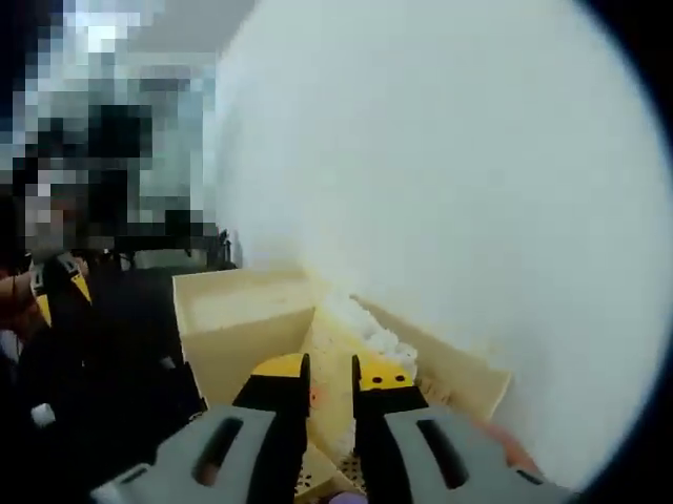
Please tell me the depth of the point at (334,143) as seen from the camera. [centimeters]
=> 30.7 centimetres.
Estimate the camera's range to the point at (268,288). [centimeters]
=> 28.1 centimetres.
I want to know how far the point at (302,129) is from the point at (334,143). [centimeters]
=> 10.9 centimetres.
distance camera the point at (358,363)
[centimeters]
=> 9.4 centimetres.
